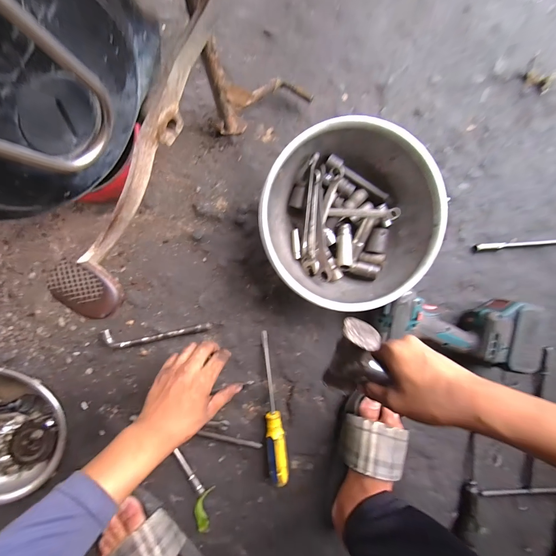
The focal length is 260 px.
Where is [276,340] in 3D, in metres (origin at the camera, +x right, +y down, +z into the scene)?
(-0.003, 0.109, 0.452)

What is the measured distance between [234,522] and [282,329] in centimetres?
35.8

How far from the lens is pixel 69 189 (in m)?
0.15

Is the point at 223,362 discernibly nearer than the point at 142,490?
Yes

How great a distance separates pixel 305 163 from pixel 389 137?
0.12m

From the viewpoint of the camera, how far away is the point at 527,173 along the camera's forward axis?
1.590ft

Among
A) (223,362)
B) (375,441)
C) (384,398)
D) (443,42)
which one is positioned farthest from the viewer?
(443,42)

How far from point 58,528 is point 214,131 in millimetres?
514

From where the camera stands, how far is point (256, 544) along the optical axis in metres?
0.47

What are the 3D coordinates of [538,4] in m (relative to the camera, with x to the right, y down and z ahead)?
(0.464, -0.487, 0.461)

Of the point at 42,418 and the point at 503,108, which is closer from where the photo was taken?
the point at 42,418

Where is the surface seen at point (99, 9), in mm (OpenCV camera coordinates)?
(-74, -112, 108)

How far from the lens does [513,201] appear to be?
0.47 meters

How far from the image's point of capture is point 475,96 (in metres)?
0.47

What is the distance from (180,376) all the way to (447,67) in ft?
2.19

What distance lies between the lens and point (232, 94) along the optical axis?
0.38 meters

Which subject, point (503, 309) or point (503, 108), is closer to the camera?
point (503, 309)

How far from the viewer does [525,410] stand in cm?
20.4

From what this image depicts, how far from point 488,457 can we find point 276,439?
0.41 metres

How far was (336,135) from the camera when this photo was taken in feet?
1.23

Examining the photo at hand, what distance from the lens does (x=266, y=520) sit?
472mm

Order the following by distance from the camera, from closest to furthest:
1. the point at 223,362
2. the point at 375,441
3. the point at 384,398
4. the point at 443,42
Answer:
the point at 384,398 → the point at 223,362 → the point at 375,441 → the point at 443,42

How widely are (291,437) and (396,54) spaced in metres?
0.69
